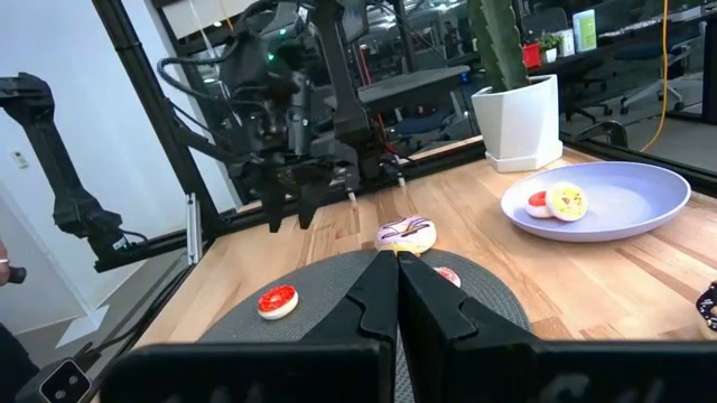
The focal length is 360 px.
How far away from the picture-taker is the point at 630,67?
3445mm

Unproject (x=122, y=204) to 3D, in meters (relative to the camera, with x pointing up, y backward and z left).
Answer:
(-0.009, -2.806, 1.879)

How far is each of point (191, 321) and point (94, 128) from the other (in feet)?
9.54

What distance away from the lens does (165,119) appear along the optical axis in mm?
693

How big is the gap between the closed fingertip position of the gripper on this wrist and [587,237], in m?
0.34

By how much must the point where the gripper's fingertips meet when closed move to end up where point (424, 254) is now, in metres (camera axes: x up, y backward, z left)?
(-0.047, -0.357, -0.065)

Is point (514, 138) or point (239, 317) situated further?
point (514, 138)

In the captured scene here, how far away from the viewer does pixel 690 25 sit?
221.7cm

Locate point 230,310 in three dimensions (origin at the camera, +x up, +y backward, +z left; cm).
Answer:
(-14.1, -47.5, 17.6)

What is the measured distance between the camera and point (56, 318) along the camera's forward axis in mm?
2596

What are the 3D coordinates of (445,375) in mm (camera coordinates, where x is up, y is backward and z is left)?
(-29, -62, -14)

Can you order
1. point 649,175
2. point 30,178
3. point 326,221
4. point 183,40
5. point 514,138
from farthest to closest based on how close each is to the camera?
point 183,40
point 30,178
point 326,221
point 514,138
point 649,175

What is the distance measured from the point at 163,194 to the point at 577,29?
3.27 metres

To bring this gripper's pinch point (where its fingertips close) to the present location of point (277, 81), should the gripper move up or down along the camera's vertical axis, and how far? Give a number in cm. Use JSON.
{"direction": "up", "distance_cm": 15.9}

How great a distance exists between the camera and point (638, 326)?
281mm

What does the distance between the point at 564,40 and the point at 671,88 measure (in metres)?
1.82

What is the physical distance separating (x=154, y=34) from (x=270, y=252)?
334.5 centimetres

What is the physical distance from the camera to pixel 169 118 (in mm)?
696

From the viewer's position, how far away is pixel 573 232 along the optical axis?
379 mm

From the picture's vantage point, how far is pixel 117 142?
2797 mm

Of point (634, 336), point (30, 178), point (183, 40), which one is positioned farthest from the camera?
point (183, 40)

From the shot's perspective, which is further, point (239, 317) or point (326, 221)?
point (326, 221)

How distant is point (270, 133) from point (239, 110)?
0.04m

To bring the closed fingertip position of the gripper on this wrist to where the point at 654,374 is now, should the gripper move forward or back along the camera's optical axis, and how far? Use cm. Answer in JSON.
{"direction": "back", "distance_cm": 7.3}

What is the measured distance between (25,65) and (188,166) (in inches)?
103.99

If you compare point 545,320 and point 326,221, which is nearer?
point 545,320

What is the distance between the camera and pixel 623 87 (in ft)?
11.53
